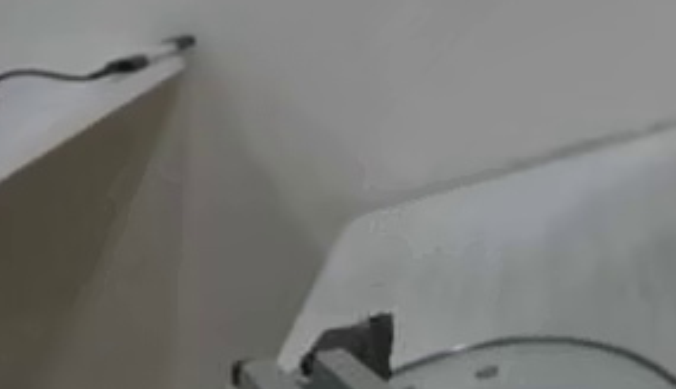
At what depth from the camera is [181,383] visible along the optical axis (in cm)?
95.5

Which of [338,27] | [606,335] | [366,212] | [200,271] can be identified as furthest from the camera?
[200,271]

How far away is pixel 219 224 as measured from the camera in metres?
0.857

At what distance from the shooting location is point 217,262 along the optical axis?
877mm

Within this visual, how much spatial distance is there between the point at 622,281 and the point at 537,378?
0.356 feet

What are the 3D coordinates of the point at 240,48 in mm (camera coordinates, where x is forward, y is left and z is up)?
(771, 88, 140)

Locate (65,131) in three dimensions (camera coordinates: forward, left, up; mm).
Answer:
(630, 196, 48)

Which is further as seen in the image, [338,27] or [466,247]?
[338,27]

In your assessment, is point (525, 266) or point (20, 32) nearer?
point (525, 266)

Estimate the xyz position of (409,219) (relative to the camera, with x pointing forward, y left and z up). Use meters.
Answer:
(0.742, -0.069, -0.023)

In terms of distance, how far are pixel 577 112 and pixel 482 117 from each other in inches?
3.60

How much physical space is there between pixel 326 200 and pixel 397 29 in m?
0.194

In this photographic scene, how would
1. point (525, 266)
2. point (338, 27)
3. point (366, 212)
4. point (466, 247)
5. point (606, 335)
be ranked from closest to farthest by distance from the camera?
point (606, 335) < point (525, 266) < point (466, 247) < point (338, 27) < point (366, 212)

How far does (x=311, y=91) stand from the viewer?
0.771m

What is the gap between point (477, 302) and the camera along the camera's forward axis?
1.829 ft

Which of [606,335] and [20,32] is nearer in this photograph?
[606,335]

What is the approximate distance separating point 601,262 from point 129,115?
0.501m

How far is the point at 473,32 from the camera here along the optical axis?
707 mm

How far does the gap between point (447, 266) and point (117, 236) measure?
16.29 inches

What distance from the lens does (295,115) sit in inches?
30.93

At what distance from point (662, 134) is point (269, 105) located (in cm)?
38.1

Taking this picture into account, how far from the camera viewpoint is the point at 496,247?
617 mm

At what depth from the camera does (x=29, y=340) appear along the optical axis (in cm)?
97.8
